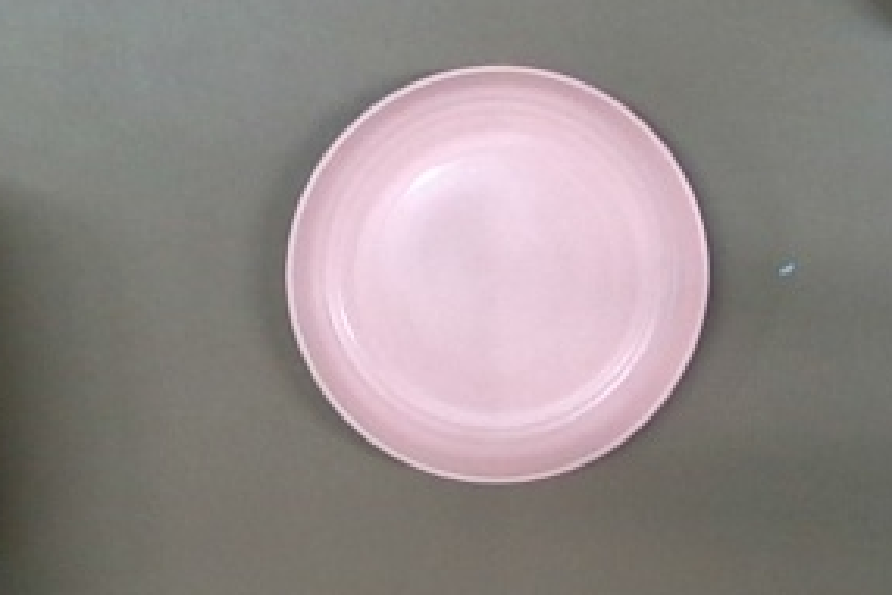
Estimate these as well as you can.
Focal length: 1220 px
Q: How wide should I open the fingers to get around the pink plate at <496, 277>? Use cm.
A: 20.3 cm
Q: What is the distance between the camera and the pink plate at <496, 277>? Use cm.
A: 59.4 cm
